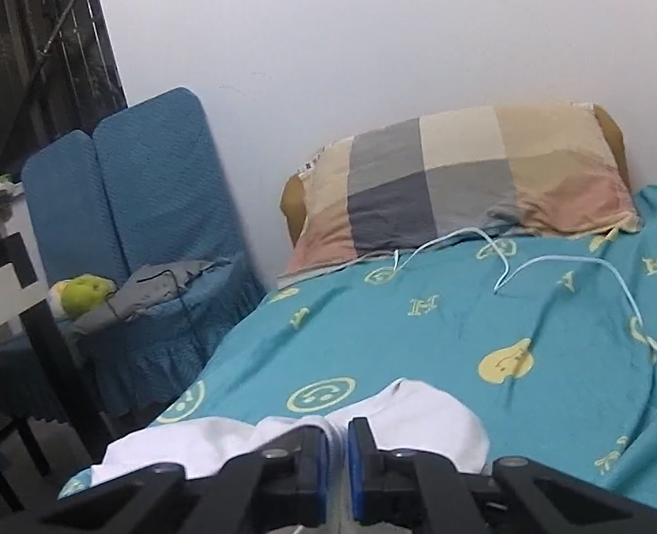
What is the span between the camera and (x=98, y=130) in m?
1.370

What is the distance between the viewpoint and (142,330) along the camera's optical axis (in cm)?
106.6

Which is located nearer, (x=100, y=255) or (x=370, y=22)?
(x=370, y=22)

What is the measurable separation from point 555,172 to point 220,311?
0.763m

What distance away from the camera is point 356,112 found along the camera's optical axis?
1.263 meters

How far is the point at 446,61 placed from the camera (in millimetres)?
1170

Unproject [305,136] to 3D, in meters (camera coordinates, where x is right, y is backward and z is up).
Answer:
(-0.060, -1.318, 0.347)

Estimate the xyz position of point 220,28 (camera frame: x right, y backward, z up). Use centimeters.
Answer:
(-29.8, -128.3, 67.1)

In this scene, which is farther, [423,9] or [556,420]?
[423,9]

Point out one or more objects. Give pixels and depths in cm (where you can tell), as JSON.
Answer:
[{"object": "light blue cable", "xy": [576, 258]}, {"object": "plaid pillow", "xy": [467, 181], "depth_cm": 97.5}, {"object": "white garment", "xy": [433, 419]}]

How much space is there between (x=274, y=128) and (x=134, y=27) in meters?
0.568

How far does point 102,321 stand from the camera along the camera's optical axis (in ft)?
3.452

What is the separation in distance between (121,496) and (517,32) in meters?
1.307

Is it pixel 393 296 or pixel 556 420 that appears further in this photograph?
pixel 393 296

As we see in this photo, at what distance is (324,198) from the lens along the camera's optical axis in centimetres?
110.9

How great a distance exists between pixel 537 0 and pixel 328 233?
2.625 ft

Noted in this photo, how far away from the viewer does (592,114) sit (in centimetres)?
100.7

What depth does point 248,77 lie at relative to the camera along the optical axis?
4.298 ft
